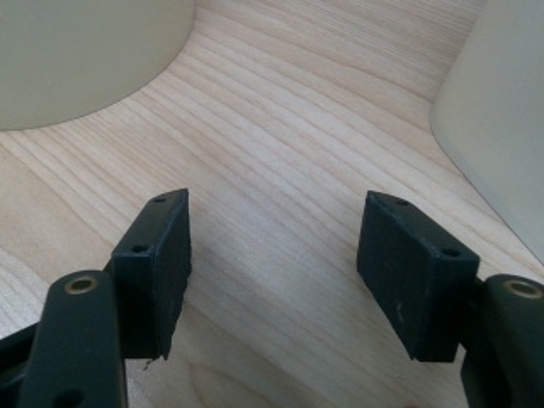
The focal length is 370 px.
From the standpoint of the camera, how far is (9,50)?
102 millimetres

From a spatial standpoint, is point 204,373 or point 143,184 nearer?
point 204,373

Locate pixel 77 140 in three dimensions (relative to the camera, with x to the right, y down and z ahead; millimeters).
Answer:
(-70, -23, 127)

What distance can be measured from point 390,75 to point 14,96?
0.14 meters

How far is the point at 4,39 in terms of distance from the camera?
9.9cm

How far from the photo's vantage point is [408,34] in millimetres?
168

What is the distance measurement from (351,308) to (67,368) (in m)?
0.08

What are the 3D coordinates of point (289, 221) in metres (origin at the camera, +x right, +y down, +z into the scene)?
(0.005, 0.006, 0.116)

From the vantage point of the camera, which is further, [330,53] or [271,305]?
[330,53]

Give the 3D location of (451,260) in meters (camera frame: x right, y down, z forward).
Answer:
(0.032, 0.010, 0.069)

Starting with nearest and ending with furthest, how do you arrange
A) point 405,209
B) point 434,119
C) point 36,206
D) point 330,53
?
point 405,209
point 36,206
point 434,119
point 330,53

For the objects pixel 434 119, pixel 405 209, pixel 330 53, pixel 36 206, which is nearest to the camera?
pixel 405 209

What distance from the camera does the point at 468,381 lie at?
0.07 meters

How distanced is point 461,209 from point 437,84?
5.8 cm

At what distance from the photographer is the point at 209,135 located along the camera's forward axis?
13.2 centimetres

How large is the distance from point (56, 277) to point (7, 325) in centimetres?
1.7

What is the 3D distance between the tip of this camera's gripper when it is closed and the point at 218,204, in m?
0.02

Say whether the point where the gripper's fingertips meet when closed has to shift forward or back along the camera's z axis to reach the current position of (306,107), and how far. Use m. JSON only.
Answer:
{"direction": "forward", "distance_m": 0.029}

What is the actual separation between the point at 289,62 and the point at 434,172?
0.236ft

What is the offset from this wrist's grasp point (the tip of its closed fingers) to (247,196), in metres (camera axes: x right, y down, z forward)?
(-0.007, -0.009, 0.007)

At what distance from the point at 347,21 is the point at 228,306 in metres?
0.14

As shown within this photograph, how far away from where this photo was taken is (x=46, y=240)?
107 millimetres

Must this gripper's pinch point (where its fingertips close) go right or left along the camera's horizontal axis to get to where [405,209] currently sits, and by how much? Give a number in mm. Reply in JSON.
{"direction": "right", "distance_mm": 31}

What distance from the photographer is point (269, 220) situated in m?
0.12

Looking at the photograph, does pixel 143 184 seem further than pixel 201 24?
No

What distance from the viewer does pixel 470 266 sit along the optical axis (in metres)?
0.07

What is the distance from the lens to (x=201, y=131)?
0.434 feet
